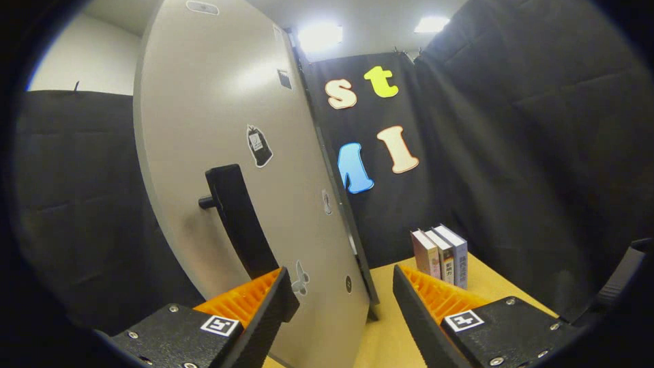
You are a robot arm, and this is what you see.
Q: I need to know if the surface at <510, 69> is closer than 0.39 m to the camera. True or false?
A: False.
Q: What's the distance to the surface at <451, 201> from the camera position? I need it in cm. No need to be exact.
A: 108 cm.
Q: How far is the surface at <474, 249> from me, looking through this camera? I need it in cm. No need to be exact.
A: 94 cm.
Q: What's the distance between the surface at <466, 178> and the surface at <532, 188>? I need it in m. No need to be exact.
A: 0.37 m.
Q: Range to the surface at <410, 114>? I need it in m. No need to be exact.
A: 1.15 m.
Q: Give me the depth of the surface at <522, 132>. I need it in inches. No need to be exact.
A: 23 in.
